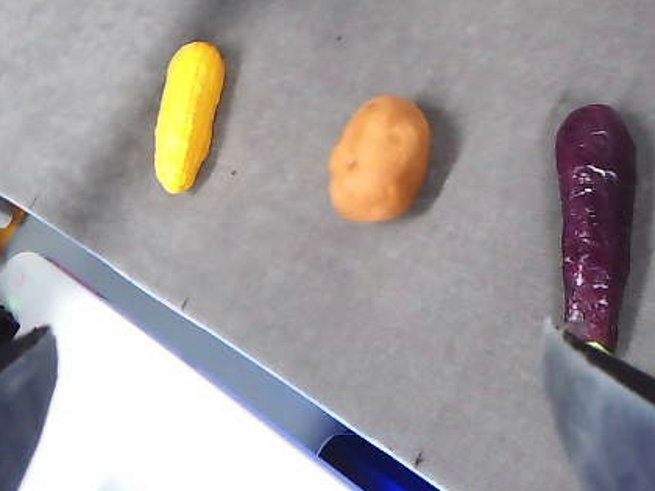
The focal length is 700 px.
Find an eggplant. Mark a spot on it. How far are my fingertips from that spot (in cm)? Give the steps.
Where the fingertips would meet: pixel (308, 343), depth ≈ 13.4 cm
Eggplant: pixel (596, 219), depth ≈ 39.4 cm
Forward = object depth - fingertip depth = 39.4 - 13.4 = 26.0 cm
Right of the fingertips ≈ 16.1 cm
Down from the fingertips ≈ -2.0 cm
Straight-line distance = √(forward² + right² + down²) = √(26.0² + 16.1² + (-2.0)²) = 30.6 cm
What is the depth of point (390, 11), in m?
0.557
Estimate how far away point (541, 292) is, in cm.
43.0
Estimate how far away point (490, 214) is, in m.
0.462
